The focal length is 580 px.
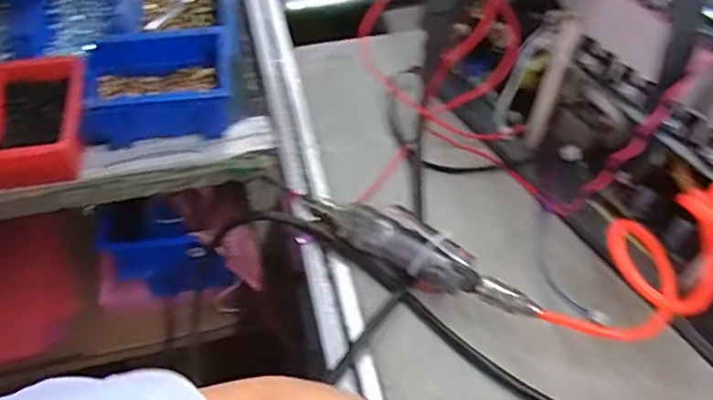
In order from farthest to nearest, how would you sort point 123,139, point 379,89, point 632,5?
point 379,89, point 123,139, point 632,5

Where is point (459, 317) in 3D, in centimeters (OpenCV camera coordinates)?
(9.4, 10.7, 52.9)

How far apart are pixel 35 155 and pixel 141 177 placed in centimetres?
9.9

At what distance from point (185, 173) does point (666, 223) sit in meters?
0.486

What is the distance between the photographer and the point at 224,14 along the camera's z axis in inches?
26.56

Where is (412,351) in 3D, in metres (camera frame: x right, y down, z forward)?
(0.050, 0.135, 0.520)

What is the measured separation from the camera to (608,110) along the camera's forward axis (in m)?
0.597

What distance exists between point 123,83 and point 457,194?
384 mm

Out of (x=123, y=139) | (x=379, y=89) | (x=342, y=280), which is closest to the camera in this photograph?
(x=342, y=280)

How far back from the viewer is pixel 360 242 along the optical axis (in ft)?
1.814

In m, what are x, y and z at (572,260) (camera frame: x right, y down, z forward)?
(0.218, 0.061, 0.587)

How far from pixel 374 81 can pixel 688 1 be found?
35.5 centimetres

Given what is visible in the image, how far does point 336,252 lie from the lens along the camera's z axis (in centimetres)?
58.1

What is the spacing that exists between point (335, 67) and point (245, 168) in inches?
7.60

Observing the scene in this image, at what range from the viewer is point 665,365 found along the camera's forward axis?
522mm

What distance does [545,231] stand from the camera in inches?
23.71

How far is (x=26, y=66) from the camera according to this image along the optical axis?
0.629 meters

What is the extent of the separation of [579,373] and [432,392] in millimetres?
131

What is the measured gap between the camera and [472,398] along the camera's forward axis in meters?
0.512

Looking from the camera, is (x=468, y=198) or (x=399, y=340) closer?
(x=399, y=340)

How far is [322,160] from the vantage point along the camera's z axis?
66.4 cm

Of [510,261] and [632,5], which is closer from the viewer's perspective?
[632,5]

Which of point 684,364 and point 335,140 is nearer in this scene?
point 684,364
